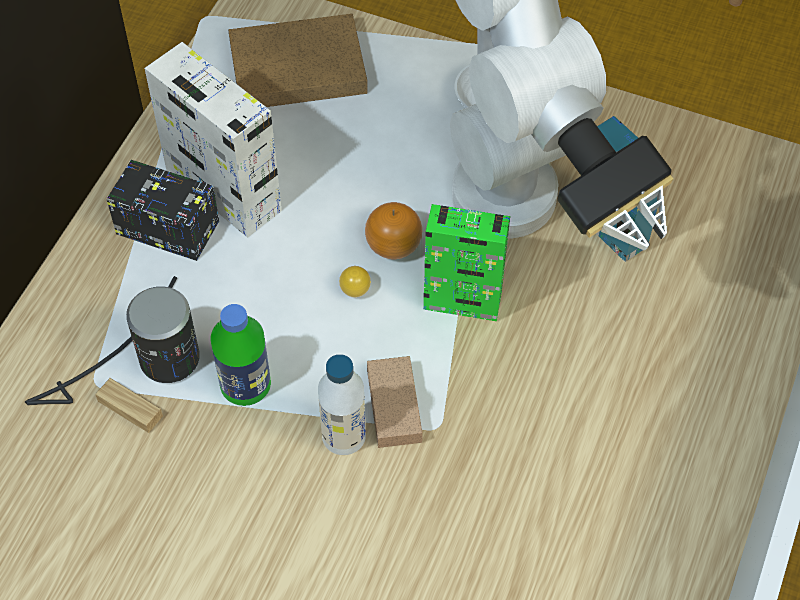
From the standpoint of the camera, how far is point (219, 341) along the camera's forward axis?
5.383 ft

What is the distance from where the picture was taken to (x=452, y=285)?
1751 millimetres

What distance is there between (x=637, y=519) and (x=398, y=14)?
172.8 cm

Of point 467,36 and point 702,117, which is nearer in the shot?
point 702,117

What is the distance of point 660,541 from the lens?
5.379 feet

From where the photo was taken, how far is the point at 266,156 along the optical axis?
1.78 meters

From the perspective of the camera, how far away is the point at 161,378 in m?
1.74

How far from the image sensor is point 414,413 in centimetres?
169.9

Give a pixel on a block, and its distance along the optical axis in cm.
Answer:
(129,405), 171.0 cm

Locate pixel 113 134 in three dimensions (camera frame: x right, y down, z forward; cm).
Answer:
(-49.1, -28.3, 246.1)

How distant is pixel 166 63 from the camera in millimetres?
1763

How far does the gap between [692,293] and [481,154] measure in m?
0.33

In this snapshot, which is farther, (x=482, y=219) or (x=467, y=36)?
(x=467, y=36)

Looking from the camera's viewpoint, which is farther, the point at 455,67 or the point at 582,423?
the point at 455,67

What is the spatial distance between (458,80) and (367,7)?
3.950 ft

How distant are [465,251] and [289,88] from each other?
0.43 meters

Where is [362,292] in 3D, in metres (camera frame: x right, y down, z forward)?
(-0.047, -0.009, 1.798)

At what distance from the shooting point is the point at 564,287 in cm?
182.9
